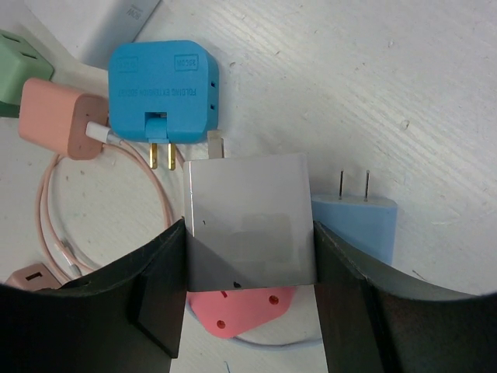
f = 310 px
- If you ran np.flipud on the photo, which side would the light-blue adapter seen at 163,81 appear on, left or right?
- left
- If someone looked at this image through the back of the sheet, on which side of the blue plug seen at 365,221 would they see the light-blue adapter seen at 163,81, right or left?
- right
- Which way would a fan aimed from the blue plug seen at 365,221 at the white adapter seen at 90,27 push the air, left or right as seen by the camera?
- left
- Swinging the camera right or left: which one points it more away from the white adapter seen at 90,27?
- right
